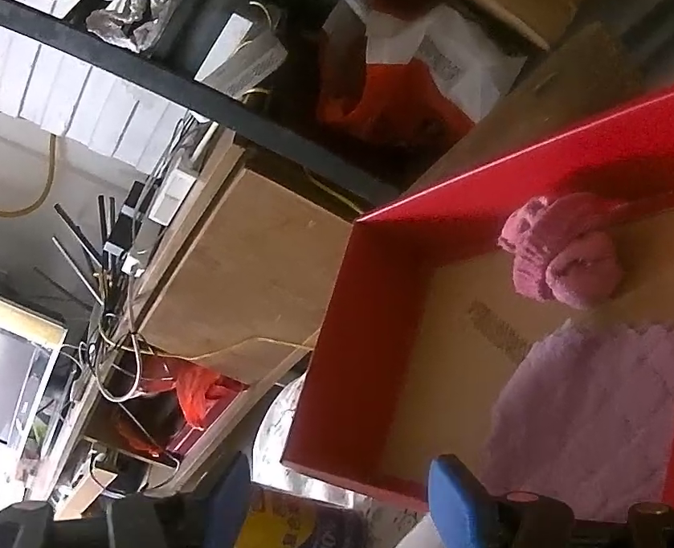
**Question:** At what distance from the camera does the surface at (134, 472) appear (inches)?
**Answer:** Roughly 50.5 in.

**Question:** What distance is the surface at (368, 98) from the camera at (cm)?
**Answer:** 63.3 cm, roughly.

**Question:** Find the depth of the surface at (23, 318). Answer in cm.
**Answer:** Around 117.8 cm.

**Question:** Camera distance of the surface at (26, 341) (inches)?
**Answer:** 49.5 in or so.

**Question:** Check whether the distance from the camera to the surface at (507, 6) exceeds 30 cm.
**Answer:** yes

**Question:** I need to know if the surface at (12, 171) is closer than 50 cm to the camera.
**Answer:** no

